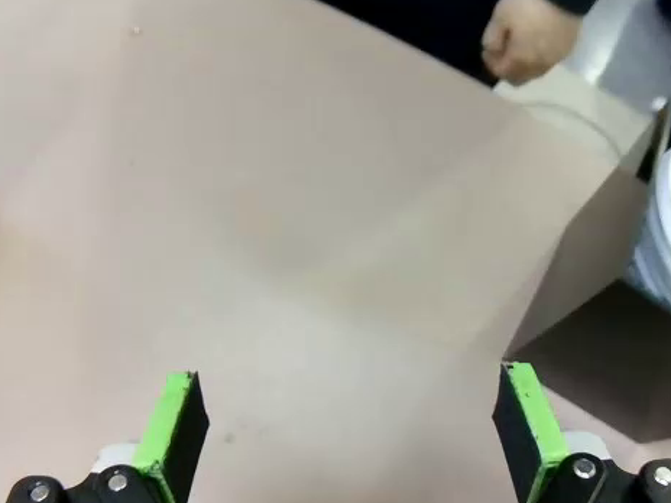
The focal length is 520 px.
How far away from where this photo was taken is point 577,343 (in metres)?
0.223

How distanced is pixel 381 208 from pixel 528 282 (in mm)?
104

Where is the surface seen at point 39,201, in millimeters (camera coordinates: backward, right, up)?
(-328, -205, 34)

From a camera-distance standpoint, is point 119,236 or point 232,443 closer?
point 232,443

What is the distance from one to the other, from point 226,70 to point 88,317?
0.204 metres

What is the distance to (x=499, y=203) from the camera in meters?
0.337

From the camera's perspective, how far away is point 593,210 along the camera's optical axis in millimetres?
274

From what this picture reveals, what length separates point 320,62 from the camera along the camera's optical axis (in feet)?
1.245

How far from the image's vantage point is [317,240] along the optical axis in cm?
32.2

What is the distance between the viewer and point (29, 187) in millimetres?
332

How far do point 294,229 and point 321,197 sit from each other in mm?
28

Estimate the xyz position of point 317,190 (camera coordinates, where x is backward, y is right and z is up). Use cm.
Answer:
(-33.6, -1.1, 3.9)

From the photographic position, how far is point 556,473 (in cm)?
9.3

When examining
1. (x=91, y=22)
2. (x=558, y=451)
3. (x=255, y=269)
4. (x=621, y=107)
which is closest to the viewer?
(x=558, y=451)

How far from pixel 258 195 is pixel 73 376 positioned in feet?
0.529

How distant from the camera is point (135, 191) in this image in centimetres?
33.2

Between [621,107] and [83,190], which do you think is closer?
[83,190]
